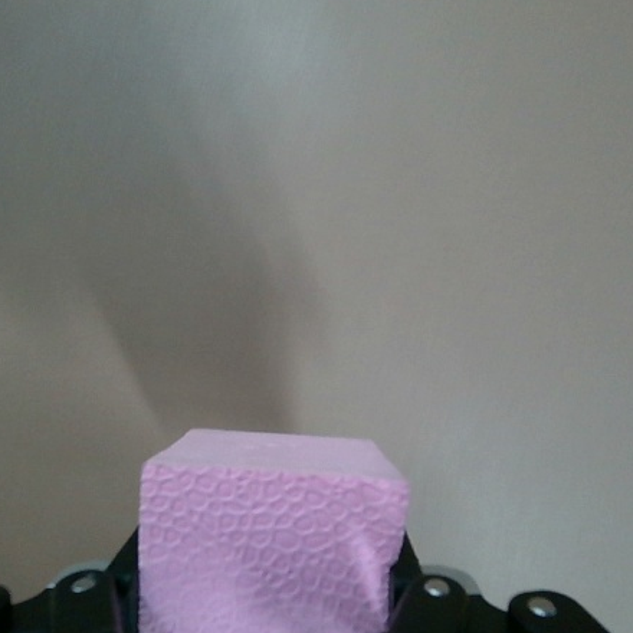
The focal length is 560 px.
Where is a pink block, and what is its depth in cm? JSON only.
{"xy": [271, 533], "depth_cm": 11.7}
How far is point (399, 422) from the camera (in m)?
0.276
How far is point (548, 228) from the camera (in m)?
0.266
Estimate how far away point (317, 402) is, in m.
0.275
